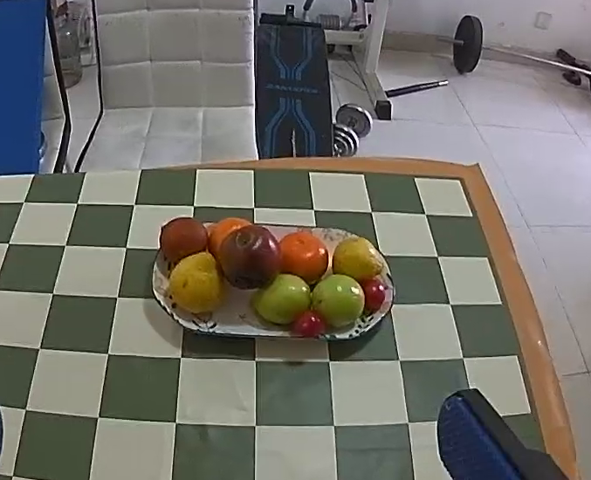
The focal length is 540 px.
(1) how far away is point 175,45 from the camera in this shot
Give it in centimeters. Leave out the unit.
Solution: 122
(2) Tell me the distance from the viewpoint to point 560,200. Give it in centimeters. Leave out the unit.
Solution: 193
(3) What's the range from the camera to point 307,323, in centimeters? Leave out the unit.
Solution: 54
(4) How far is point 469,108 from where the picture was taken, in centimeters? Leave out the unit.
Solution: 226
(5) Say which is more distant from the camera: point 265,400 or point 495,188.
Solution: point 495,188
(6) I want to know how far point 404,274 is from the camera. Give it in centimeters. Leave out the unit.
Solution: 66
